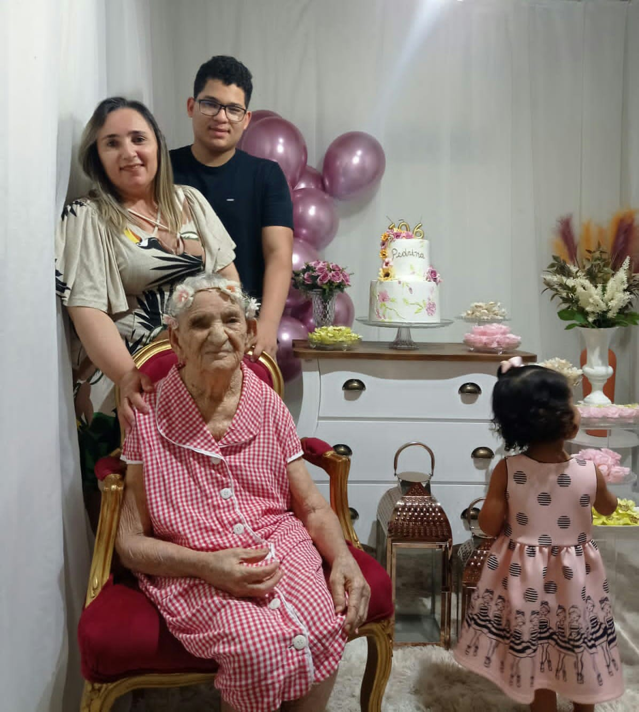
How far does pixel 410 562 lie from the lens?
2596mm

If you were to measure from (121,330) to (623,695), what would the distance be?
6.74ft

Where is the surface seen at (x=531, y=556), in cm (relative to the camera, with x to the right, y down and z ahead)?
(60, 57, 184)

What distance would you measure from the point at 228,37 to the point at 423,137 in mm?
1267

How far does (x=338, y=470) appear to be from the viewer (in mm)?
2066

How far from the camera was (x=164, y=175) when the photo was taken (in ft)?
7.45

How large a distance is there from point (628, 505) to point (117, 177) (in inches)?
85.8

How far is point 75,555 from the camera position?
2.02m

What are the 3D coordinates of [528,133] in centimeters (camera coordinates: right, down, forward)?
(124, -132, 386)

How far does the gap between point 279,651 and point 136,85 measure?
88.3 inches

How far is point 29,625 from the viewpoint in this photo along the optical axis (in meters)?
1.73

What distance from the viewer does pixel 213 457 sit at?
176 centimetres

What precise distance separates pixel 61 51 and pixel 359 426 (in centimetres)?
183

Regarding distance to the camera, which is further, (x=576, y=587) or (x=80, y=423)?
(x=80, y=423)

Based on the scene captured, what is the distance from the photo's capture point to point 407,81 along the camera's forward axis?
3836 millimetres

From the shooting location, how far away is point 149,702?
2164 mm

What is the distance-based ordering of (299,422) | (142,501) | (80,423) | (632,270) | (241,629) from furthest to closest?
(632,270) → (299,422) → (80,423) → (142,501) → (241,629)

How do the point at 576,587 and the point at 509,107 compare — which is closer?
the point at 576,587

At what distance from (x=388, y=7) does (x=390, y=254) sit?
1787 millimetres

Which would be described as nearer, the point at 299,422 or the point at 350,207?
the point at 299,422

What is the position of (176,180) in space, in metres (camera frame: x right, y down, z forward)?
(-0.60, -0.73, 2.72)

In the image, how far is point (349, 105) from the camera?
12.6ft

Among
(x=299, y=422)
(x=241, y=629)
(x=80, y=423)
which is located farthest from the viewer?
(x=299, y=422)
